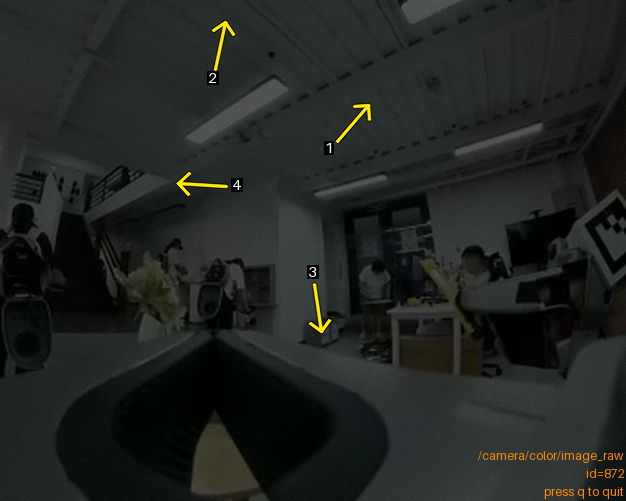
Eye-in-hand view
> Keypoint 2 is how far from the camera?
1.65m
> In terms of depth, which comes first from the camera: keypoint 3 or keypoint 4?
keypoint 4
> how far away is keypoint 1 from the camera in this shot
3.20m
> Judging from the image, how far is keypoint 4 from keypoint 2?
3.12m
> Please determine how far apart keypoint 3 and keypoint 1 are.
3.68m
